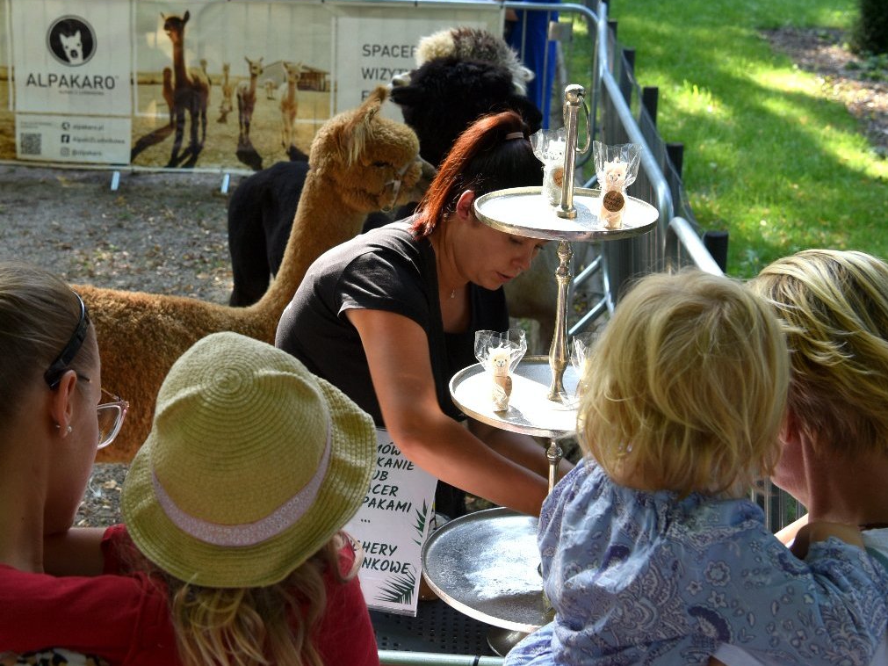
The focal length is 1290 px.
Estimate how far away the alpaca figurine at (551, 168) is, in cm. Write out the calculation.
Opposite edges: (550, 129), (550, 205)
True span ≈ 15.2 cm
Apparent span = 205 - 129 = 76 px
Depth = focal length · true span / apparent span = 1290 · 15.2 / 76 = 258.0 cm
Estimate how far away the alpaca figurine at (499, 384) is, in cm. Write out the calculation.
Opposite edges: (500, 347), (499, 412)
True span ≈ 13.2 cm
Apparent span = √((500 - 499)² + (412 - 347)²) = 65 px
Depth = focal length · true span / apparent span = 1290 · 13.2 / 65 = 262.0 cm
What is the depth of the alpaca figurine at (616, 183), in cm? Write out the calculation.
Opposite edges: (617, 145), (612, 228)
True span ≈ 16.1 cm
Apparent span = √((617 - 612)² + (228 - 145)²) = 83 px
Depth = focal length · true span / apparent span = 1290 · 16.1 / 83 = 250.2 cm
